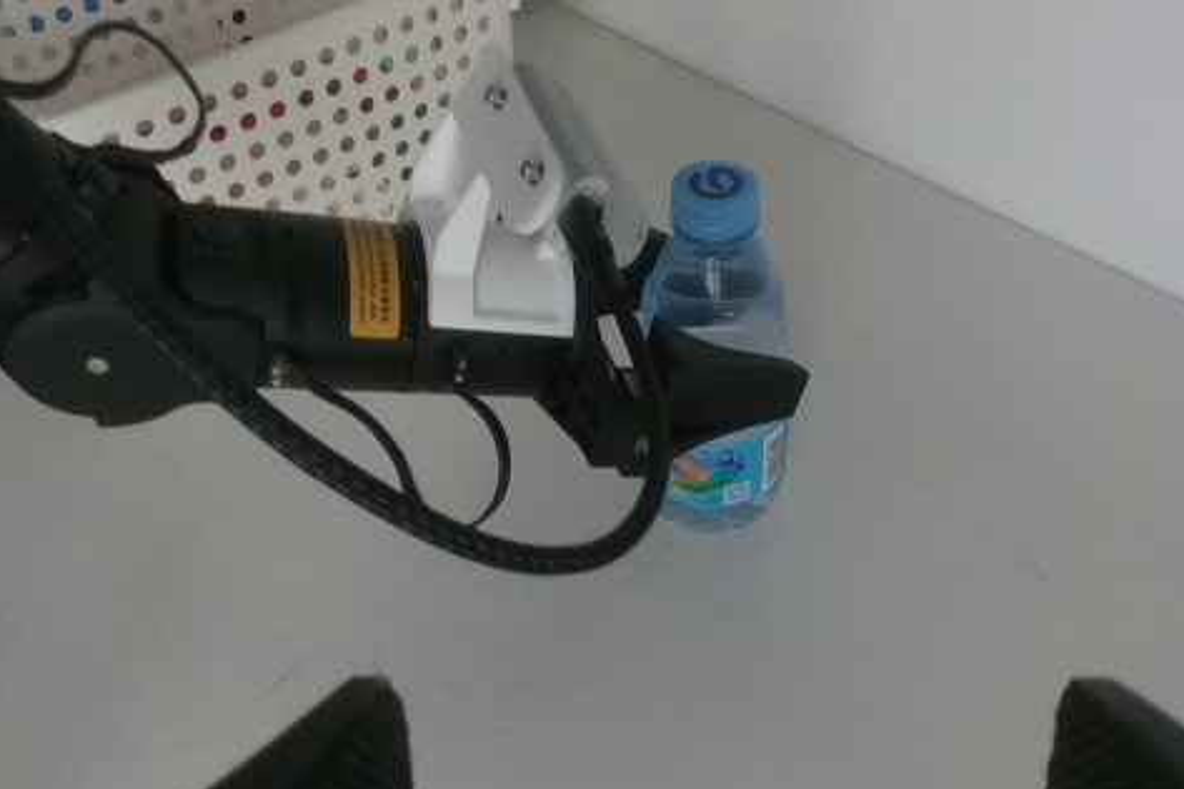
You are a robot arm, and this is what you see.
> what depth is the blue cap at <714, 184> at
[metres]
Estimated at 0.41 metres.
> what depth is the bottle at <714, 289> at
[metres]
Estimated at 0.42 metres.
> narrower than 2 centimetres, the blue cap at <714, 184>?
No.
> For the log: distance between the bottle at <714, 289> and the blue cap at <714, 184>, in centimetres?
Around 4 centimetres.
